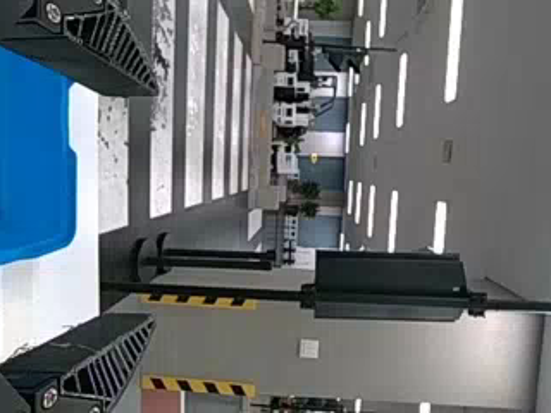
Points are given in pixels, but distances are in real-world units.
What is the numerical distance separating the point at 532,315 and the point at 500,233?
80.5 centimetres

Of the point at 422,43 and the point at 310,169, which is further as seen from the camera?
the point at 310,169

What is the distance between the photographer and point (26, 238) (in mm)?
432

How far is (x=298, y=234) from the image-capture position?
12.192 meters

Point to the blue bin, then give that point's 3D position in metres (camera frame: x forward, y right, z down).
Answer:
[33,162], at (0.458, -0.289, -0.053)

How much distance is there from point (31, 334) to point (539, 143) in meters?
2.961

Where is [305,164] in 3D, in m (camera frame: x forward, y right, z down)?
(11.970, 0.980, -1.361)

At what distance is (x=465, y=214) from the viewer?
3618mm

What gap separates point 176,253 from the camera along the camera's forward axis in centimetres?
272.1

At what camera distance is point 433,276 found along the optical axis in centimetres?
170.9

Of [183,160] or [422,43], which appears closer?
[183,160]

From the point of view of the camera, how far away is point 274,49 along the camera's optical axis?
260.52 inches

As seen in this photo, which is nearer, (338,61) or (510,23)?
(510,23)

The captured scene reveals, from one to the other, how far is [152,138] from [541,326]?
9.466ft

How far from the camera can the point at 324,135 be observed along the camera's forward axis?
11.839 metres

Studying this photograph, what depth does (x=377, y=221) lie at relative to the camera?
7488mm

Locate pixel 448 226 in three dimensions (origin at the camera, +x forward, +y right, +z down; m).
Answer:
(4.035, 1.923, 0.220)

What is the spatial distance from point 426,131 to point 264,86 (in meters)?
3.417
